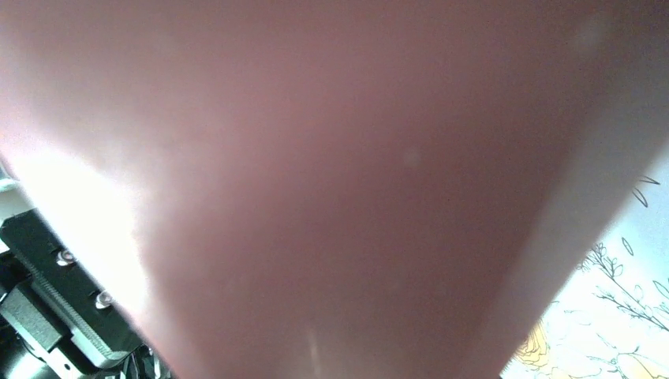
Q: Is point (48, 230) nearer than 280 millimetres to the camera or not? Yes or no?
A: Yes
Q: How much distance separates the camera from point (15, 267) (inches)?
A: I'd say 5.3 inches.
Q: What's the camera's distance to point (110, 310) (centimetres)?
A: Its depth is about 13.6 centimetres.
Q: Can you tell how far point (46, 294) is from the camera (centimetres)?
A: Approximately 13.3 centimetres.
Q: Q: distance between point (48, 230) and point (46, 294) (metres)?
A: That's roughly 0.025 metres.
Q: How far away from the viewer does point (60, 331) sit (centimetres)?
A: Roughly 13.6 centimetres.
